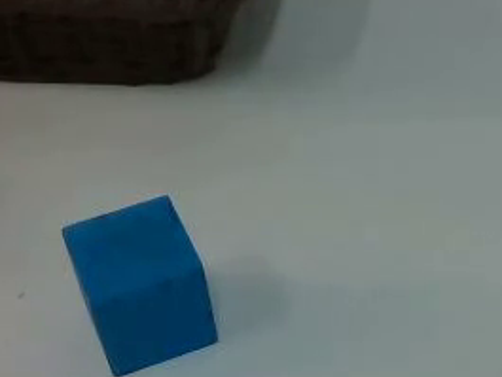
the blue cube near (141, 271) width, estimated - 49mm.
lens-to-blue cube near (141, 271) distance - 477mm.
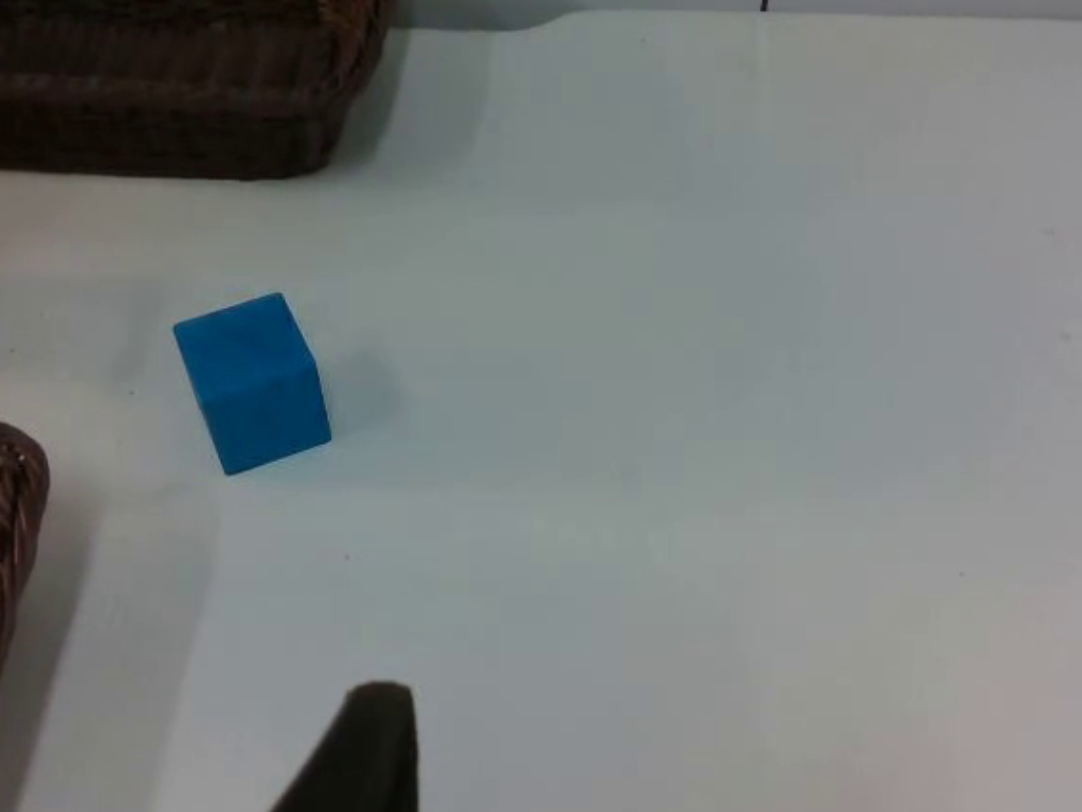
lens-to-blue cube near (249, 362) distance - 478mm.
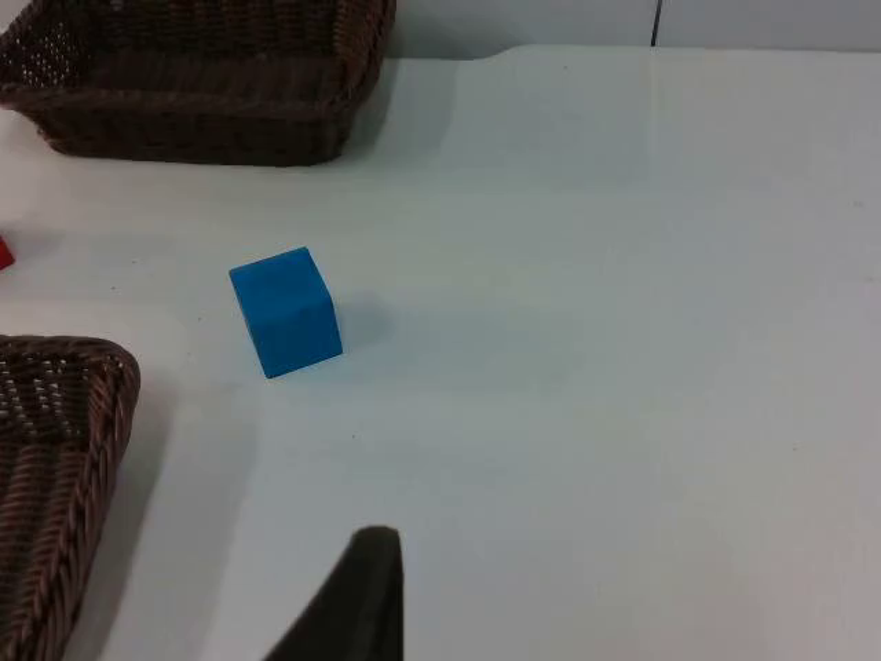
lens-to-blue cube near (282, 295) distance - 480mm.
